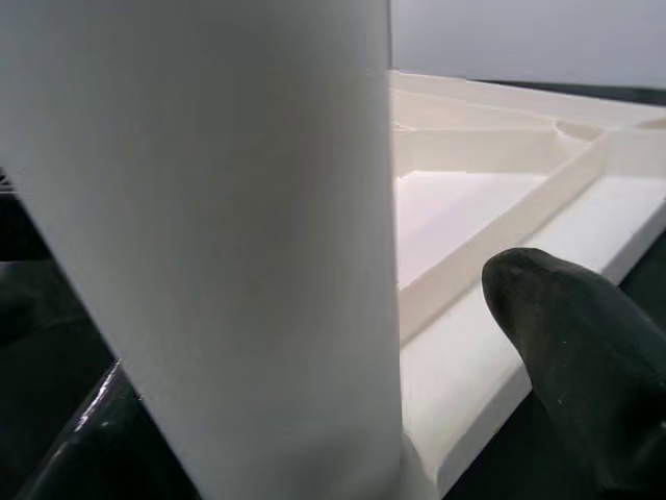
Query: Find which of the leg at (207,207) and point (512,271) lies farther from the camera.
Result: point (512,271)
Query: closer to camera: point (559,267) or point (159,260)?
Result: point (159,260)
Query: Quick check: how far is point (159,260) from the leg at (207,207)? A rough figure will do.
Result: around 1 cm
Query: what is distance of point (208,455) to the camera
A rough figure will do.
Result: around 6 cm
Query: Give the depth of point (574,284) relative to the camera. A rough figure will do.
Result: around 7 cm
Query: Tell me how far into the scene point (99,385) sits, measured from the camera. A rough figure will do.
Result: around 6 cm
